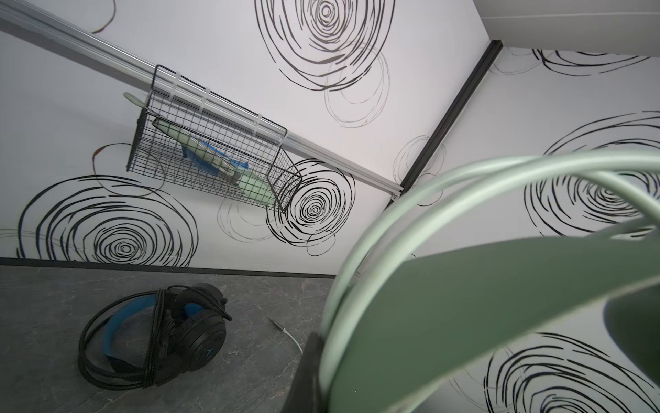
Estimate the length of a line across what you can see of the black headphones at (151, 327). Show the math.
Physical size ≈ 17.0 cm
Endpoints: (144, 292), (164, 383)
Size in pixels = √((164 - 144)² + (383 - 292)²) = 93 px
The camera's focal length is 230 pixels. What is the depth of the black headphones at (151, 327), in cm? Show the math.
Distance = focal length × physical size / size in pixels = 230 × 17.0 / 93 = 42.0 cm
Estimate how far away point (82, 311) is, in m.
0.432
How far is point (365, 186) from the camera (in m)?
0.820
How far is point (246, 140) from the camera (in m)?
0.529
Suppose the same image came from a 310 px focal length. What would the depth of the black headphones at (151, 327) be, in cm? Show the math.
Distance = focal length × physical size / size in pixels = 310 × 17.0 / 93 = 56.7 cm
